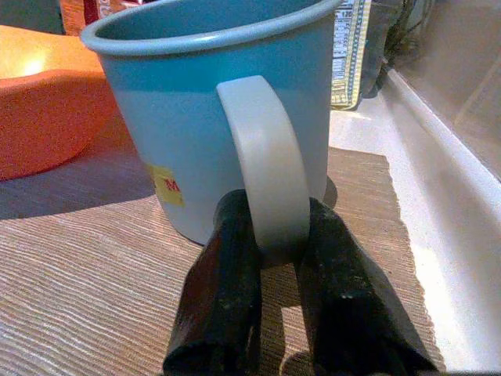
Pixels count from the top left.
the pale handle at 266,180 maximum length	44 millimetres.
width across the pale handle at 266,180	13 millimetres.
